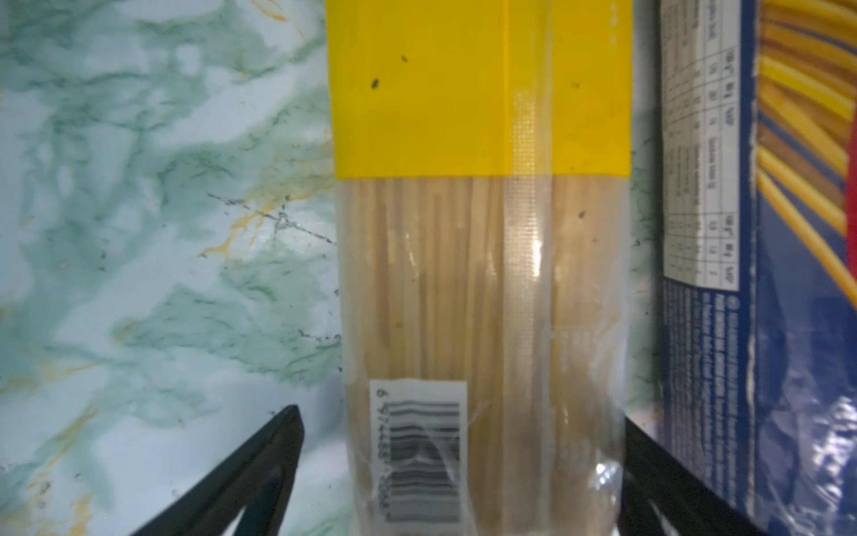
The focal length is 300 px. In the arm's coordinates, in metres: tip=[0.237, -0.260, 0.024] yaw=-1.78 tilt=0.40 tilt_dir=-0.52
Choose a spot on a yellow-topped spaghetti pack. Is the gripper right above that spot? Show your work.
Yellow-topped spaghetti pack: at (478, 93)
Going straight down, the gripper lands at: (443, 421)
Gap right in the picture ≈ 0.005 m
Gap up in the picture ≈ 0.086 m
Picture right, in the arm's axes = (cos(yaw), sin(yaw)) = (cos(-1.78), sin(-1.78)) = (-0.208, -0.978)
Picture up, in the arm's axes = (-sin(yaw), cos(yaw)) = (0.978, -0.208)
Move = gap right × picture right + gap up × picture up = 0.005 × (-0.208, -0.978) + 0.086 × (0.978, -0.208) = (0.083, -0.023) m
Goal = tip + move = (0.237, -0.260) + (0.083, -0.023) = (0.320, -0.283) m
Length of the move = √(0.083² + (-0.023)²) = 0.086 m
Lined up (within 0.02 m)? 0.086 ≥ 0.02, so no
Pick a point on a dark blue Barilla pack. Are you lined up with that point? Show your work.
Dark blue Barilla pack: at (788, 278)
Going straight down, the gripper lands at: (443, 421)
Gap right in the picture ≈ 0.090 m
Gap up in the picture ≈ 0.044 m
Picture right, in the arm's axes = (cos(yaw), sin(yaw)) = (cos(-1.78), sin(-1.78)) = (-0.208, -0.978)
Picture up, in the arm's axes = (-sin(yaw), cos(yaw)) = (0.978, -0.208)
Move = gap right × picture right + gap up × picture up = 0.090 × (-0.208, -0.978) + 0.044 × (0.978, -0.208) = (0.024, -0.097) m
Goal = tip + move = (0.237, -0.260) + (0.024, -0.097) = (0.261, -0.357) m
Length of the move = √(0.024² + (-0.097)²) = 0.100 m
Lined up (within 0.02 m)? 0.100 ≥ 0.02, so no
